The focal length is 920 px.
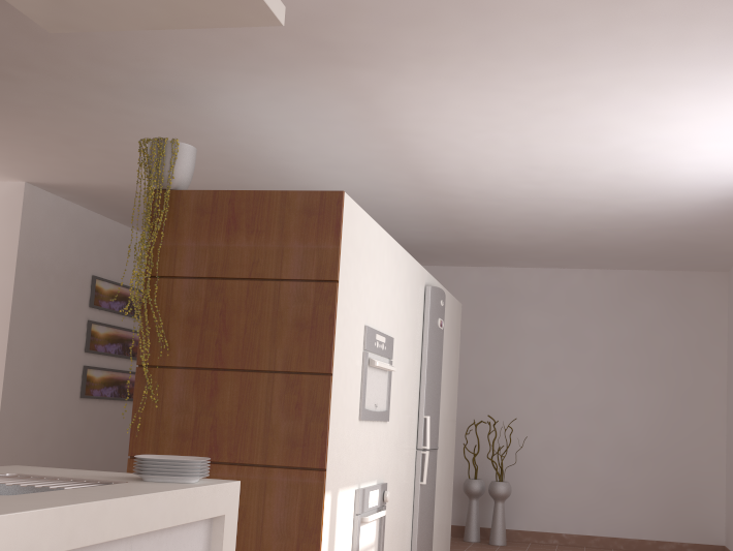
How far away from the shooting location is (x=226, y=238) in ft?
13.5

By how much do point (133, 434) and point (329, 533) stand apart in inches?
38.1

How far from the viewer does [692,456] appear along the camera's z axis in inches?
309

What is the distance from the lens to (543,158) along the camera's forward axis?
5041mm

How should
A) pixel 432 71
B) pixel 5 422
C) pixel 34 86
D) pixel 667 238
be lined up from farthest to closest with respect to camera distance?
pixel 667 238 → pixel 5 422 → pixel 34 86 → pixel 432 71

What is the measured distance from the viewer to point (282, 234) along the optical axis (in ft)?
13.3

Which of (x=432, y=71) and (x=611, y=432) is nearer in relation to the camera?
(x=432, y=71)

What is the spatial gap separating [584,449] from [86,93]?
17.9 ft

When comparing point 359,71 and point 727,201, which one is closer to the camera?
point 359,71

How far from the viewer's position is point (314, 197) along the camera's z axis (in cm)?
404

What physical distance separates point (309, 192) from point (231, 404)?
38.6 inches

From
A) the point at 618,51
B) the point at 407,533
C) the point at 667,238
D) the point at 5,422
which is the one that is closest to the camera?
the point at 618,51

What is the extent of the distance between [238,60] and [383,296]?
4.79 ft

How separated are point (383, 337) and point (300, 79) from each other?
55.5 inches

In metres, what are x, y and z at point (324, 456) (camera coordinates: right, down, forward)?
(-0.18, 0.76, 3.84)

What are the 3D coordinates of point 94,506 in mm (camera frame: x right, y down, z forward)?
(-630, 535, 2145)

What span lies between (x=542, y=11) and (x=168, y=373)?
2181mm

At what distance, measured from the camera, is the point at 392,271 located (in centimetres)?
499

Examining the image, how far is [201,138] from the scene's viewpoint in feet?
16.8

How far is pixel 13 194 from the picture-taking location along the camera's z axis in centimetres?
642

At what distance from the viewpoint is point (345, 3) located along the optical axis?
132 inches

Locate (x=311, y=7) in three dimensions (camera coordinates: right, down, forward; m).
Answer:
(-0.20, -0.98, 3.40)

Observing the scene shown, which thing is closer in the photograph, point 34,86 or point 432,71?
point 432,71
